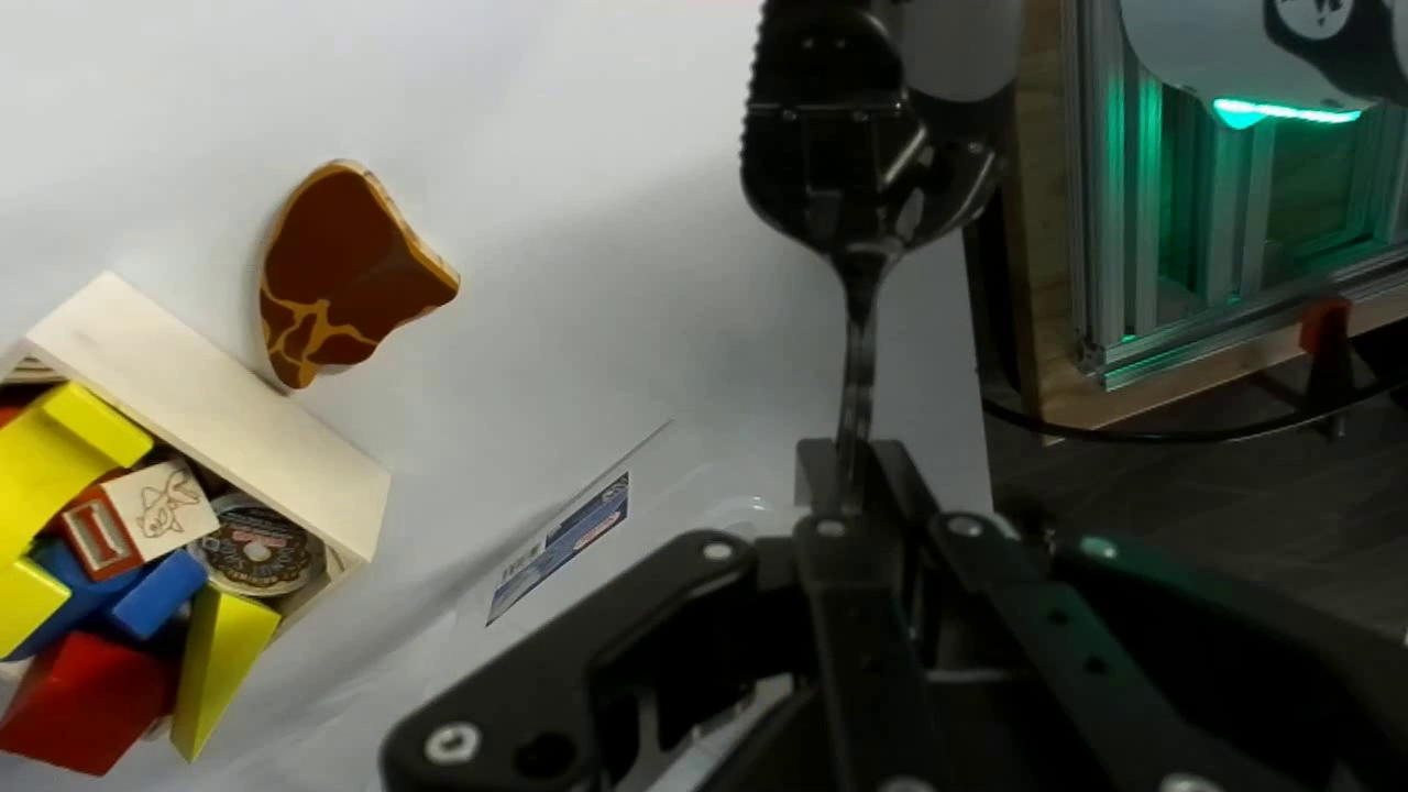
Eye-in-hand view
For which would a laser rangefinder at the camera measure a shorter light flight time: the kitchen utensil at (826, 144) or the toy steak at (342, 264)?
the kitchen utensil
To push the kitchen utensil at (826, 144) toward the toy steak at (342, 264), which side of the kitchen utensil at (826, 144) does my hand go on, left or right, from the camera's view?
right
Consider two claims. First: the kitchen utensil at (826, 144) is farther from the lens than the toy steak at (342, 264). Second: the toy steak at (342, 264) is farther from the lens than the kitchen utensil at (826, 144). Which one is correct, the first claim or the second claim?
the second claim
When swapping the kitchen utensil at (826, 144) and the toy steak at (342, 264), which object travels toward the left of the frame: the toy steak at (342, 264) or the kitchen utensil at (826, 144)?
the kitchen utensil
